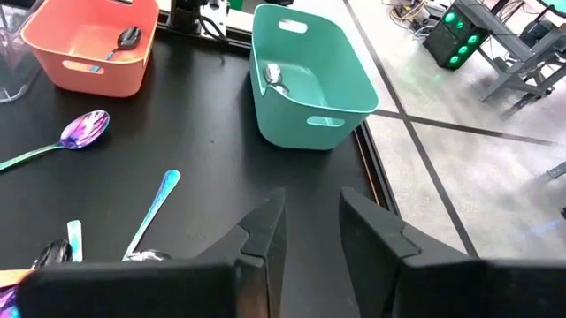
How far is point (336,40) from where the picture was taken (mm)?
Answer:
581 millimetres or so.
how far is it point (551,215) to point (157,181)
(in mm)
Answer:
Best guess: 2684 millimetres.
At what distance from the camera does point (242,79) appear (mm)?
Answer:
Close to 576 millimetres.
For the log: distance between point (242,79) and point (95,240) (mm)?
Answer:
About 380 millimetres apart.
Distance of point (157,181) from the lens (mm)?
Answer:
It's about 388 millimetres away.
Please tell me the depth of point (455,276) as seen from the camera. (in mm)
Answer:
Point (455,276) sits about 45 millimetres away.
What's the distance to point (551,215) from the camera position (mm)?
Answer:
Roughly 2034 millimetres from the viewpoint.
